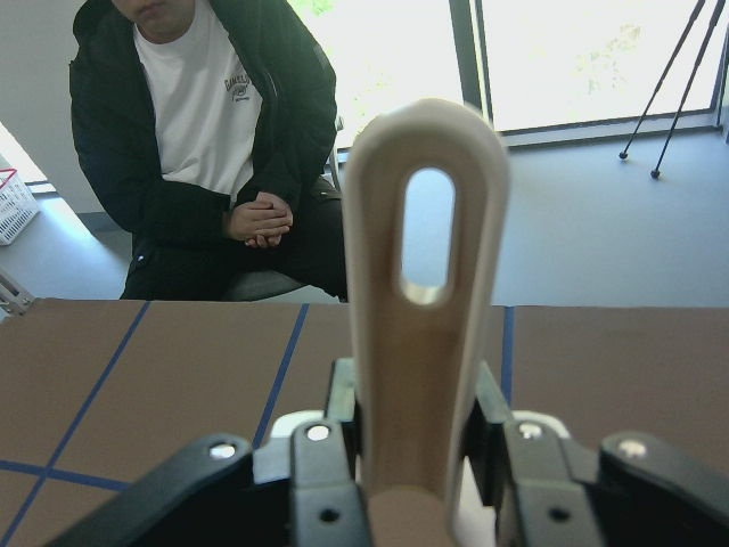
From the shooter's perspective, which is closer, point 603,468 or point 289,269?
point 603,468

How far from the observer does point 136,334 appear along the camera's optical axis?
2.213 ft

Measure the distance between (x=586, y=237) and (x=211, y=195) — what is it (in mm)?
1180

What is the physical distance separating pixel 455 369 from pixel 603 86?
83.55 inches

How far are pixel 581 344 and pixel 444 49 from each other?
5.598ft

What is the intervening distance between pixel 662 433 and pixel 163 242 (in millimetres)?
1027

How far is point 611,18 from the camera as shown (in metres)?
1.763

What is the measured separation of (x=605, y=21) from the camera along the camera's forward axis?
177.3 cm

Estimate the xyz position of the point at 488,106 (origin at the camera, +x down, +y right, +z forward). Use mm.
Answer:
(-636, 456, 2025)

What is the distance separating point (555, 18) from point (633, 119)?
0.511 meters

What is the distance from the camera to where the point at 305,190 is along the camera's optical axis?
4.023 ft

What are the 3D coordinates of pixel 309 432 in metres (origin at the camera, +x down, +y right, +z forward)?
(0.033, -0.012, 0.109)

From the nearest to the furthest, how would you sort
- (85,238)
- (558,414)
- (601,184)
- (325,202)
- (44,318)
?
(558,414) < (44,318) < (325,202) < (601,184) < (85,238)

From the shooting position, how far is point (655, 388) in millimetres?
455

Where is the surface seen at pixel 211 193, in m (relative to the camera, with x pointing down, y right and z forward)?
(-0.169, -0.338, 1.128)

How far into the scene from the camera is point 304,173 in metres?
1.191

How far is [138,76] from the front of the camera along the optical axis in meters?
1.011

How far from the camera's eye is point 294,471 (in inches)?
3.71

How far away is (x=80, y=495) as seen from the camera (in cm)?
53.0

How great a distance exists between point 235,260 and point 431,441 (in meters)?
1.137

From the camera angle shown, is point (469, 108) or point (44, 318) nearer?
point (469, 108)

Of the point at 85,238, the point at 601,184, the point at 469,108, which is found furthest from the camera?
the point at 85,238

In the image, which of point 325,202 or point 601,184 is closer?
point 325,202
